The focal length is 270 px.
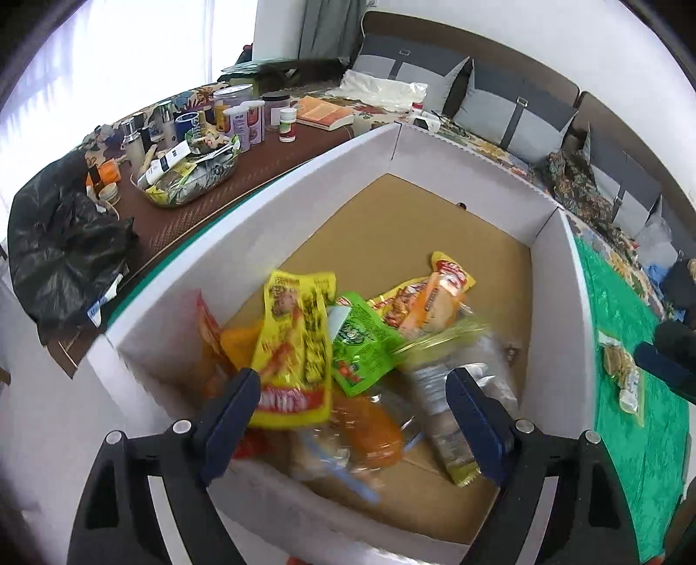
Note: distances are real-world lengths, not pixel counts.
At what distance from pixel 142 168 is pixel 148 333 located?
50.7 cm

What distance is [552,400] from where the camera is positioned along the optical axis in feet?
0.57

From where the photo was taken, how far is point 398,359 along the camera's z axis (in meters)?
0.20

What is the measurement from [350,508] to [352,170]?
352 mm

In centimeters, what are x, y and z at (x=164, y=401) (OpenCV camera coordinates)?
(-9.7, 5.4, 10.7)

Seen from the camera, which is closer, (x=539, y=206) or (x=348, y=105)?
(x=539, y=206)

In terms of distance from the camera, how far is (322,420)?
0.15 m

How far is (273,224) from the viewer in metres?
0.22

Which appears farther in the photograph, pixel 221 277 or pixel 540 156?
pixel 540 156

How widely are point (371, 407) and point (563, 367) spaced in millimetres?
178

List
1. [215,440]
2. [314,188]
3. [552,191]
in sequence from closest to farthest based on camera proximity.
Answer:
[215,440] < [314,188] < [552,191]

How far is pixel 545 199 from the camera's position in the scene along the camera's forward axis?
31.7 centimetres

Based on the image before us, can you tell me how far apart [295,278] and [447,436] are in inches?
7.08

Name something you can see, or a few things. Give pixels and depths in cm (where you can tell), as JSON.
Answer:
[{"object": "black bag", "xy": [65, 244]}, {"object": "brown table", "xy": [209, 195], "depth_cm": 44.4}, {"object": "white box", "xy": [439, 156], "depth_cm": 36.8}]

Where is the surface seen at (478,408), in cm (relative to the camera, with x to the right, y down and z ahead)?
(4.2, 3.7, 7.7)

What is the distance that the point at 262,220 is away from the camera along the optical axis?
0.658ft

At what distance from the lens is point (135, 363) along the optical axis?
0.407ft

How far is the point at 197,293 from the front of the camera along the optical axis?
0.17 meters
